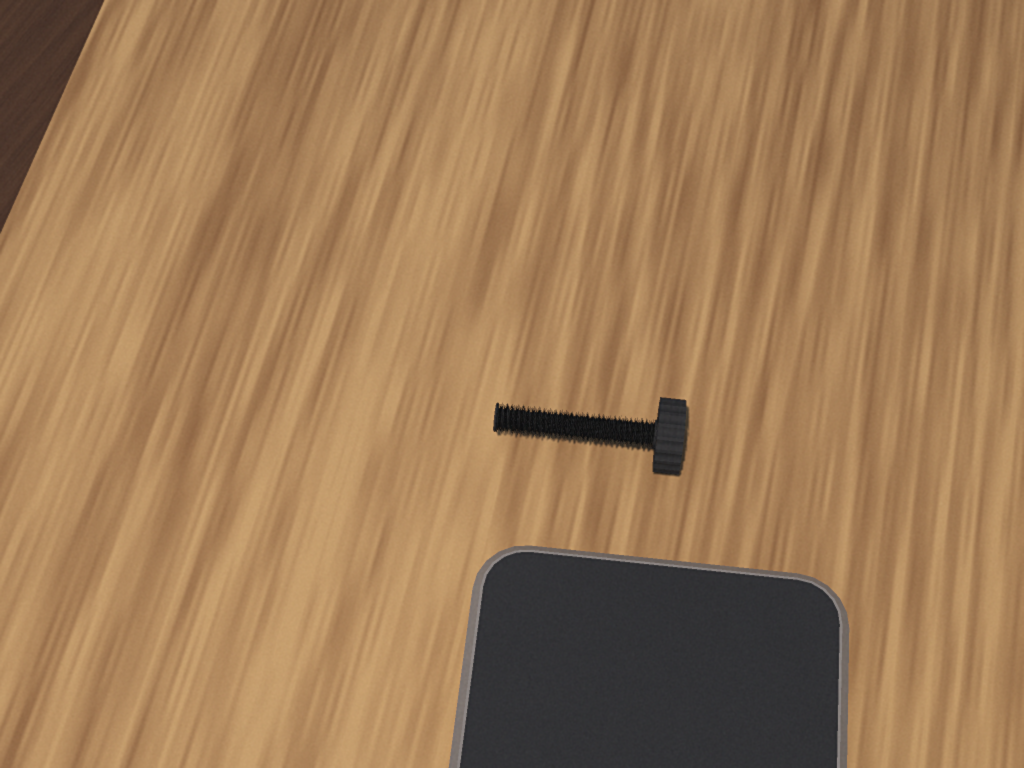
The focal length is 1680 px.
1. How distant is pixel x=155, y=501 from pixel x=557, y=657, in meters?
0.084 meters
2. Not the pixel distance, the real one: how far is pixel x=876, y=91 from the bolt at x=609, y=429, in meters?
0.109 meters
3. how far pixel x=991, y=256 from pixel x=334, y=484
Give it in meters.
0.144 meters
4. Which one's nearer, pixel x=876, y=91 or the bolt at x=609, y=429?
the bolt at x=609, y=429
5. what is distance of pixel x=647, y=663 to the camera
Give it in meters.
0.298 meters
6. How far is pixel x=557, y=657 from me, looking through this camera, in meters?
0.299 meters
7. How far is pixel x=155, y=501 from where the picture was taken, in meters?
0.323 meters
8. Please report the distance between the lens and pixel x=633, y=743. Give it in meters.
0.291 meters
